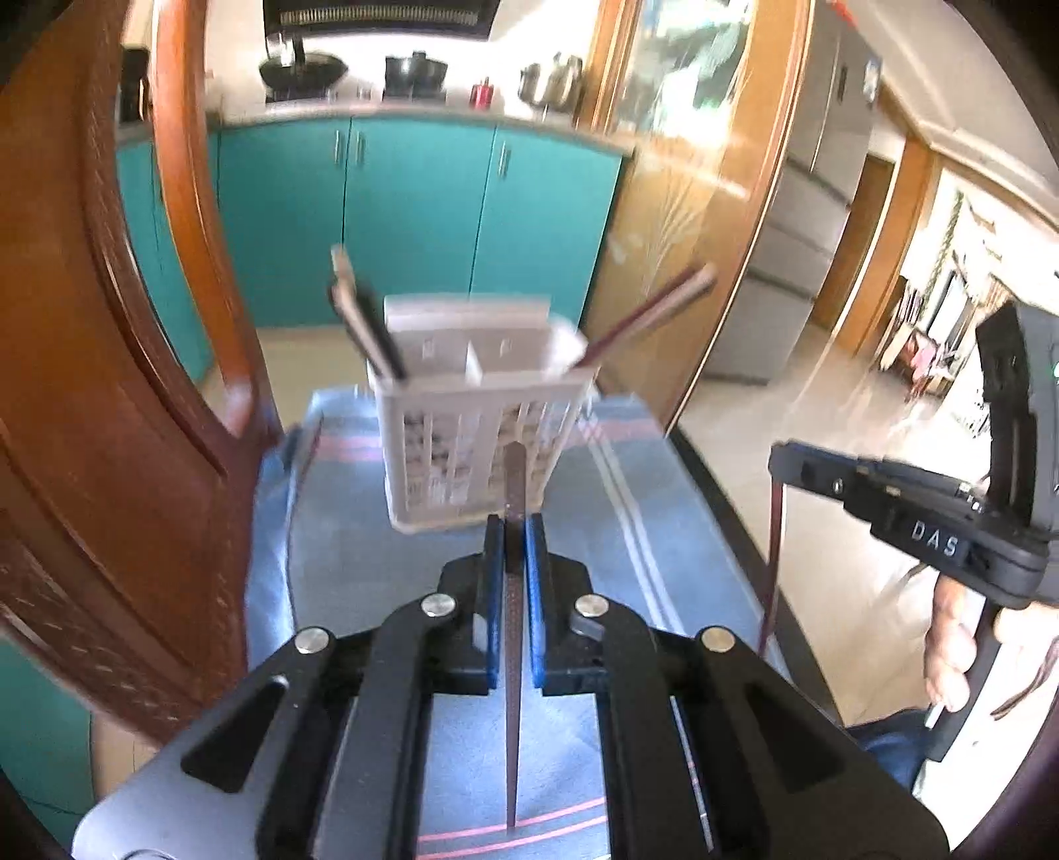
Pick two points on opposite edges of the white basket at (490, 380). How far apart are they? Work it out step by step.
True size ≈ 12.8 cm
Edges: (379, 418), (590, 386)
Apparent size = √((590 - 379)² + (418 - 386)²) = 213 px
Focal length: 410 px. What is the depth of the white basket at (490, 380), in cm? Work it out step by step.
Depth = focal length × true size / apparent size = 410 × 12.8 / 213 = 24.6 cm
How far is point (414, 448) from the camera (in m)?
0.242
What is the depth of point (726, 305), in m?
0.794
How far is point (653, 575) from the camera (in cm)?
31.5
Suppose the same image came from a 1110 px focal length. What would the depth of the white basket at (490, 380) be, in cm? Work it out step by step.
Depth = focal length × true size / apparent size = 1110 × 12.8 / 213 = 66.7 cm
